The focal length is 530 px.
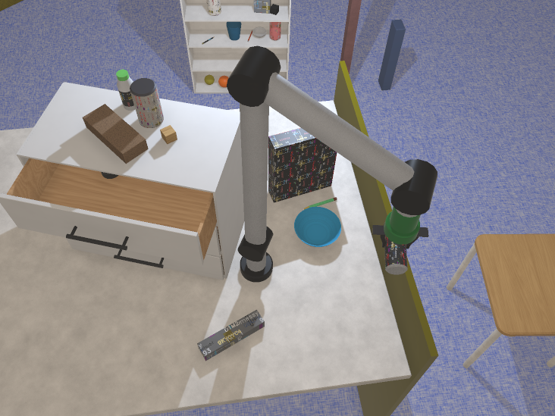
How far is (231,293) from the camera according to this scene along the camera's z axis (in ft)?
5.40

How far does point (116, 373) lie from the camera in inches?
59.07

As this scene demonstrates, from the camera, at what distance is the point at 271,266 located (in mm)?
1665

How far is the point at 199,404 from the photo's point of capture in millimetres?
1457

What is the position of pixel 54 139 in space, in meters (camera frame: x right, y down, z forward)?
(-0.582, -0.180, 1.379)

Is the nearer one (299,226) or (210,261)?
(210,261)

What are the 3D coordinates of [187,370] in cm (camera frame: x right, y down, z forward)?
(-25.7, 46.4, 151.0)

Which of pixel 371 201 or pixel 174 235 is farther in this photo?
pixel 371 201

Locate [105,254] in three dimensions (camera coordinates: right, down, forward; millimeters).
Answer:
(-551, 148, 1696)

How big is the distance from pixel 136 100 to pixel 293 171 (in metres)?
0.59

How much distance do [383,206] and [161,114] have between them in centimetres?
71.4

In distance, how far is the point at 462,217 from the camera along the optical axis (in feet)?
9.24

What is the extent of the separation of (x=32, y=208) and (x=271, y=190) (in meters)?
0.78

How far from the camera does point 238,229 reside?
171.2 cm

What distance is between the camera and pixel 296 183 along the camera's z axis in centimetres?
179.7

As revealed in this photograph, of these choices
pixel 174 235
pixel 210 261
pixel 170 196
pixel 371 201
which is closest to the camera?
pixel 174 235

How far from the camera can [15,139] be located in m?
1.99

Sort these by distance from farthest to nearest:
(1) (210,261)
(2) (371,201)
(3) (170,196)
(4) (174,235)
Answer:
(2) (371,201), (1) (210,261), (3) (170,196), (4) (174,235)

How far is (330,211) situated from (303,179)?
0.462 ft

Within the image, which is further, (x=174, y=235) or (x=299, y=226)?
(x=299, y=226)

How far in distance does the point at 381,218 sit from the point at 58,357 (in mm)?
1047

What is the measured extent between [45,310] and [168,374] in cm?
44.1

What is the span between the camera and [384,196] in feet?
5.36
